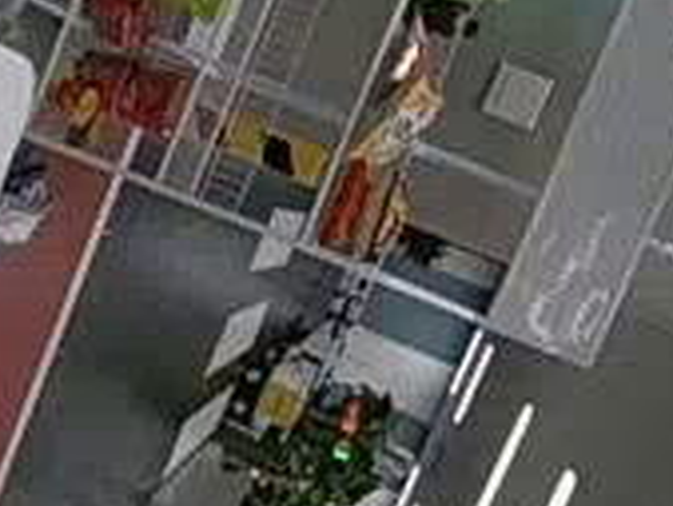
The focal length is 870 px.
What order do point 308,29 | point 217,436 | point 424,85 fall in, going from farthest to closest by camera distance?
point 217,436
point 308,29
point 424,85

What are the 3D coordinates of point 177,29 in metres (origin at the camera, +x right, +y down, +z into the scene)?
(-0.330, -0.463, 1.752)

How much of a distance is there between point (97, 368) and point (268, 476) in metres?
5.58

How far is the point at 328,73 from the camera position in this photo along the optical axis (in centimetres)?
226.5

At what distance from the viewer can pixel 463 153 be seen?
2.21 m

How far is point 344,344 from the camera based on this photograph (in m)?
10.34

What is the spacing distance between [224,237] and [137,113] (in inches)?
151.49

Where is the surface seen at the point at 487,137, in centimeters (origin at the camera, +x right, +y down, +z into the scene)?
(34.5, -27.9, 218.9)

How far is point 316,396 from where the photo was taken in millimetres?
10315

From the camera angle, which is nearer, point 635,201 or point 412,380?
point 635,201

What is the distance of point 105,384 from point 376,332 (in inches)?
247.52

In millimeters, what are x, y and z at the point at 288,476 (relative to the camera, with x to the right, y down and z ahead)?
(-544, 2360, 9293)

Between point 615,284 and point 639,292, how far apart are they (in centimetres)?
47.0

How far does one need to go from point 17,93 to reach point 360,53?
175.3 centimetres

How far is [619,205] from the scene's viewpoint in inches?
68.15

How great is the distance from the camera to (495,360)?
1004.8cm

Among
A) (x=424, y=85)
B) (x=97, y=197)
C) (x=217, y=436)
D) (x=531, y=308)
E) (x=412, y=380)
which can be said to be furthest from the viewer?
(x=412, y=380)

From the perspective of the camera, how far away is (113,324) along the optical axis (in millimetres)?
3887

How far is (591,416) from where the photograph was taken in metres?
6.72

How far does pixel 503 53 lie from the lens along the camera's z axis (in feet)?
7.15

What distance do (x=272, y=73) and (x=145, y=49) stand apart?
656mm

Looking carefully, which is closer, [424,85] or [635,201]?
[424,85]

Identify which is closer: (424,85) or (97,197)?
(424,85)
